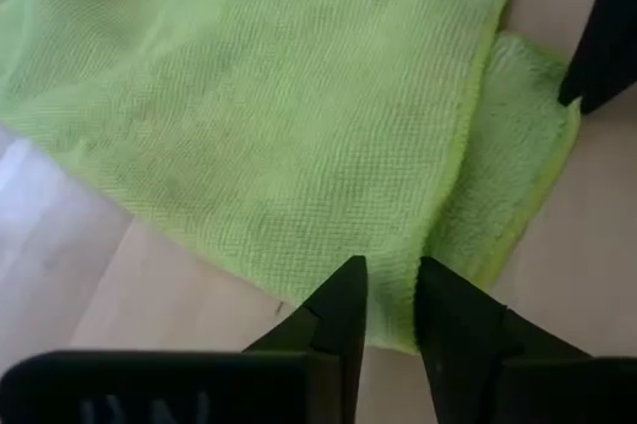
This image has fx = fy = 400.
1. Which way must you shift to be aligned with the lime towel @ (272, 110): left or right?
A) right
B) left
B) left
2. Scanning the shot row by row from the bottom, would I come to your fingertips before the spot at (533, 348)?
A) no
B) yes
A) no
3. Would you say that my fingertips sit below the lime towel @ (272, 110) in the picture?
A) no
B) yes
B) yes
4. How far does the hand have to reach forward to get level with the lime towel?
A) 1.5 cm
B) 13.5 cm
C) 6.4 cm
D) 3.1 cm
C) 6.4 cm
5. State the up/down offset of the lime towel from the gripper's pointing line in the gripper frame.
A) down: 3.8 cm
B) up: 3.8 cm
B) up: 3.8 cm
